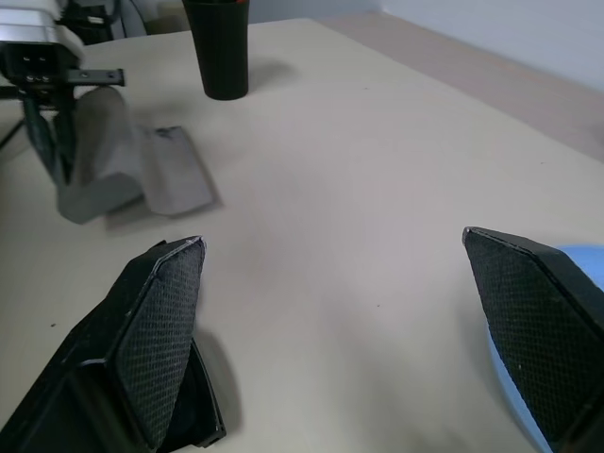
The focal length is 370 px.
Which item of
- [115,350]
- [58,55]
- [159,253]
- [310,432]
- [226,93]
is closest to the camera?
[115,350]

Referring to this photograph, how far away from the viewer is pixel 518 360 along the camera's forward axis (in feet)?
0.252

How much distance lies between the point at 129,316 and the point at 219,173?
325 millimetres

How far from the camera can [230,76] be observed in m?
0.471

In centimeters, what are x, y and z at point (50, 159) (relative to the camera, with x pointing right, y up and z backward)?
(-19.6, 5.3, -29.3)

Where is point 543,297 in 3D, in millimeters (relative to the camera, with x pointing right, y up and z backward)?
(46, -13, -69)

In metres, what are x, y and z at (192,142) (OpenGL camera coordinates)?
(-0.117, 0.094, -0.418)

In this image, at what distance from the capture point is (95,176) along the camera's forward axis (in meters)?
0.291

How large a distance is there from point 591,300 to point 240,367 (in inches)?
8.00

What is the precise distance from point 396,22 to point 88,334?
0.957 meters

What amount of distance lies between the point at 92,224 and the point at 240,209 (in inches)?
4.97

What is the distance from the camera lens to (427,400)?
8.55 inches

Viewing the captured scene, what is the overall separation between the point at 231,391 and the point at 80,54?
0.298m

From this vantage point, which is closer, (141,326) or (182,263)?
(141,326)

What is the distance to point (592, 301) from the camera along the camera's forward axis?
62mm

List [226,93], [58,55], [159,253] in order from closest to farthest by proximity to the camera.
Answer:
[159,253], [58,55], [226,93]

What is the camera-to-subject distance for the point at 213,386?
8.77 inches

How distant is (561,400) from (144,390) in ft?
0.238

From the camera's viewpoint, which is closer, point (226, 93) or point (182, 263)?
point (182, 263)

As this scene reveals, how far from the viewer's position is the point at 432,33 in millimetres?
776

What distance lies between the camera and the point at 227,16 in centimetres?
42.2

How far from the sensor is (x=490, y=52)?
640mm
